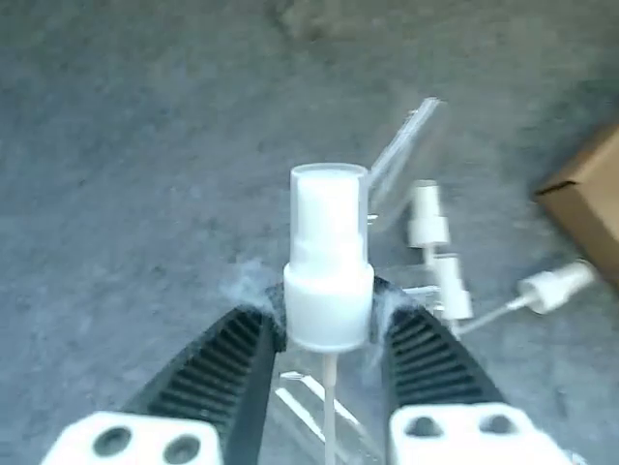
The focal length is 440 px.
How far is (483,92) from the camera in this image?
29.5 cm

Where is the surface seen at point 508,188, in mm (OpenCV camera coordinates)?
(132, -27, 290)

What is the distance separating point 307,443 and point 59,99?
10.70 inches

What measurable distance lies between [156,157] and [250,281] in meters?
0.101

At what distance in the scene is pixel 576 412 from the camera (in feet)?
0.918

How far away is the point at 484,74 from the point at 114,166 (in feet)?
0.828

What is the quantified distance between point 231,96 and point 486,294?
21.1 cm

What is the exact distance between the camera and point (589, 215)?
0.266 metres

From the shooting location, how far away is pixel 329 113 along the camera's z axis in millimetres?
291

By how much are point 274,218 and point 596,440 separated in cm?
25.1

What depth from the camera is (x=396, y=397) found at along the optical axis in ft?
0.291

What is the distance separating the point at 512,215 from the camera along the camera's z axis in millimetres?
289

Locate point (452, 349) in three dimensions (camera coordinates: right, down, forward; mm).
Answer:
(32, 27, 99)

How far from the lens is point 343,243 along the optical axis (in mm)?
107

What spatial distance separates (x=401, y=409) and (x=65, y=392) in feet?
0.851

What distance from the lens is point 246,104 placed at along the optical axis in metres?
0.290

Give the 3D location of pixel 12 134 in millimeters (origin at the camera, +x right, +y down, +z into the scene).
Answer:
(-193, -62, 285)

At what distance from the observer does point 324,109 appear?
0.291 m
